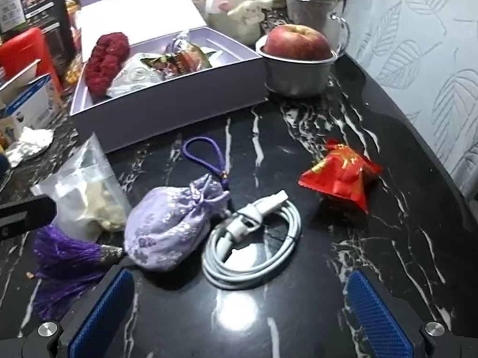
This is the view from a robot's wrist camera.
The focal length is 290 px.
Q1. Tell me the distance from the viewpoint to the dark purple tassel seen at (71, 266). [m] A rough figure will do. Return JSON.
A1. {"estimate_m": 0.18}

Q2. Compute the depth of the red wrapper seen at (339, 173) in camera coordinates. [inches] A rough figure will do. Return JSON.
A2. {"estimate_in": 8}

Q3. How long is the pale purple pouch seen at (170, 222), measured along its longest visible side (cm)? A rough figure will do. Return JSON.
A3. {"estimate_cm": 8}

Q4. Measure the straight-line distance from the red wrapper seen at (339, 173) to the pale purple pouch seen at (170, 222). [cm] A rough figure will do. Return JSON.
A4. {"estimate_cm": 12}

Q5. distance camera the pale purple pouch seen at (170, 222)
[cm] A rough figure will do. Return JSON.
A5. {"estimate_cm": 18}

